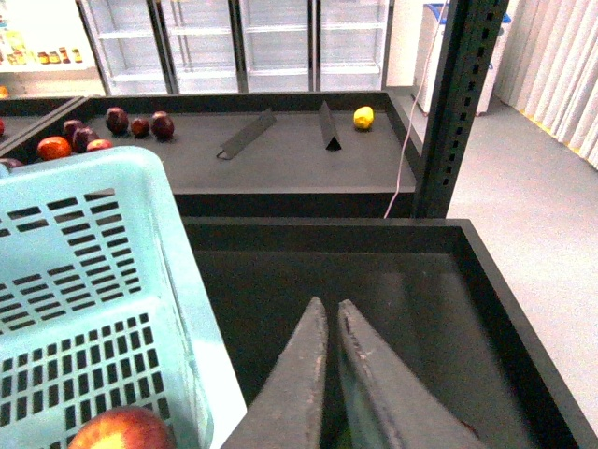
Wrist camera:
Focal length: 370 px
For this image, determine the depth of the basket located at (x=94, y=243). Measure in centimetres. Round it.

36 cm.

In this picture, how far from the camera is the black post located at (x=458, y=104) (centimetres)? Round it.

61 cm.

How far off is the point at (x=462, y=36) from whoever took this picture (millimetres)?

560 mm.

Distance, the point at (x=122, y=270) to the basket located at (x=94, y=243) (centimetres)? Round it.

5 cm.

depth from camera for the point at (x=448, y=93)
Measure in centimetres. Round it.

62 cm.

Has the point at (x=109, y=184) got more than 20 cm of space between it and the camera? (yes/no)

Yes.

